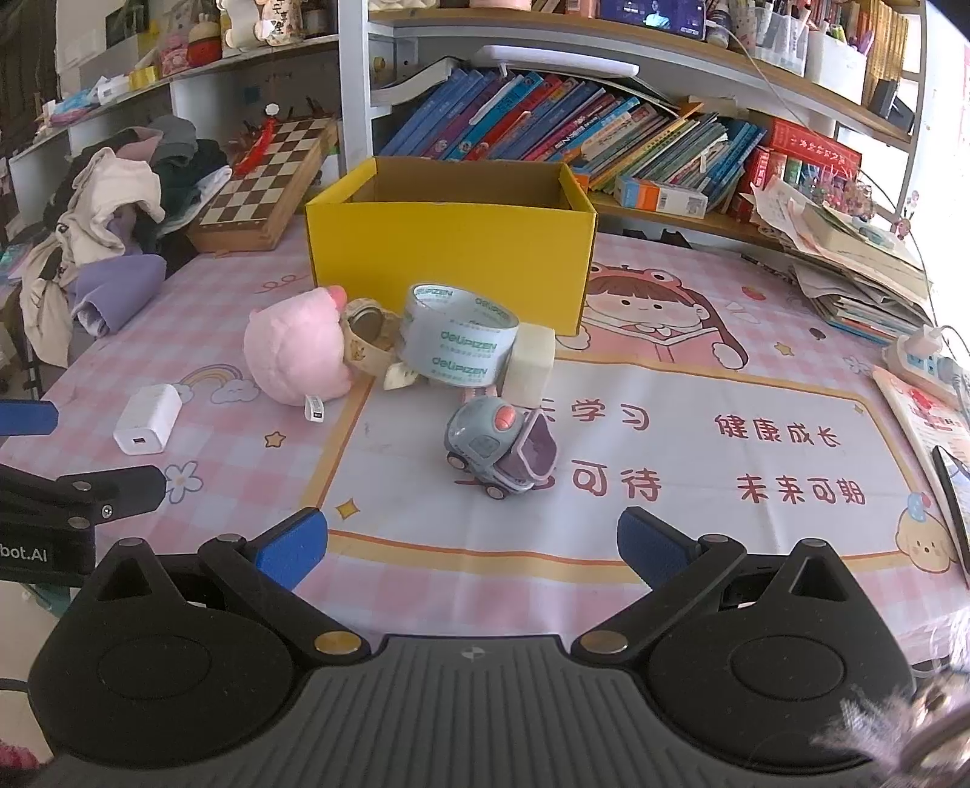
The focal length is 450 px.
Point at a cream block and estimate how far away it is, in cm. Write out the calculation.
Pixel: (533, 364)
Endpoints: (508, 358), (550, 373)
Size in pixels = sqrt((550 - 508)^2 + (373 - 358)^2) = 45 px
True size: about 3.1 cm
Distance = focal length * true size / size in pixels = 450 * 3.1 / 45 = 31.0 cm
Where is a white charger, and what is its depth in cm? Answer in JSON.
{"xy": [147, 419], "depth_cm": 27.3}
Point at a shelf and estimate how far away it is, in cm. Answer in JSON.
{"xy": [647, 34], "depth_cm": 43.7}
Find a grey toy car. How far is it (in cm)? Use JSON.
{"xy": [496, 443], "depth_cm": 24.5}
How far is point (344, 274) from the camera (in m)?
0.379
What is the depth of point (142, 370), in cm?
35.8
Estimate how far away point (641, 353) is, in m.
0.391
